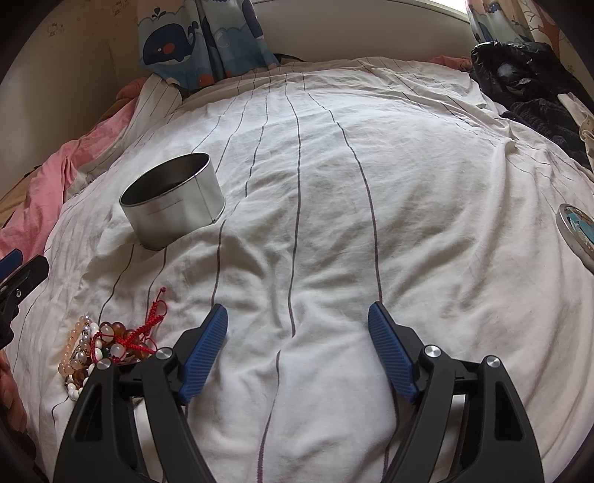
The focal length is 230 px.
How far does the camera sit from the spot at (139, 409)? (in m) 0.080 metres or so.
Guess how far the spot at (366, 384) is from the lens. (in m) The depth is 0.083 metres.
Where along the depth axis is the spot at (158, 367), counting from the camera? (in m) It's 0.060 metres away.
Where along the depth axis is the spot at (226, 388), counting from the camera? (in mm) Maybe 90 millimetres.
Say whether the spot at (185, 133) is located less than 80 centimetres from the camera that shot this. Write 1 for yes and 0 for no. 1
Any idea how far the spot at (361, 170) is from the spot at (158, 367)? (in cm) Somewhere around 19.1 centimetres.
